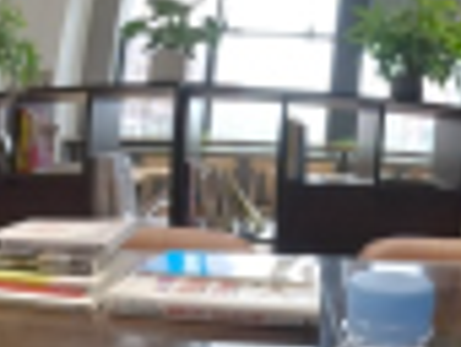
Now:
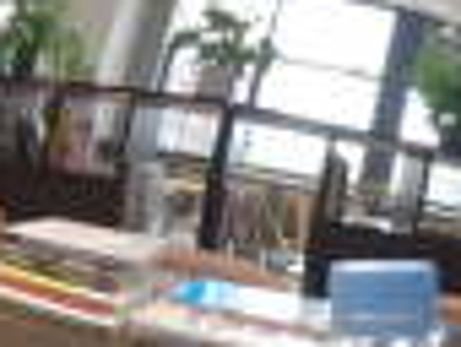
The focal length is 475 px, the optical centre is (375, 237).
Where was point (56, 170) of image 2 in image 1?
[27, 177]
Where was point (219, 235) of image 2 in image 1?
[190, 212]
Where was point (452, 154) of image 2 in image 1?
[404, 102]
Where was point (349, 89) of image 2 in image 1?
[304, 52]
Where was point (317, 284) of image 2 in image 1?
[285, 242]
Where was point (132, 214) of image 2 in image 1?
[105, 204]
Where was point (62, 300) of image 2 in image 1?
[43, 290]
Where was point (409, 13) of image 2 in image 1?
out of view
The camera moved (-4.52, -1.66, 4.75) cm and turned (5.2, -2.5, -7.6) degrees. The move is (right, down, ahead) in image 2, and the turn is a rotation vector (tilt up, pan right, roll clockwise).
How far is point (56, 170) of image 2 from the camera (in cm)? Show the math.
In image 1: (27, 177)
Lens distortion: too large to triangulate
Depth by eye ≈ 151.6 cm
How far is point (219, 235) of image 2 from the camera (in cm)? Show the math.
In image 1: (190, 212)
Lens distortion: too large to triangulate
Depth by eye ≈ 164.8 cm
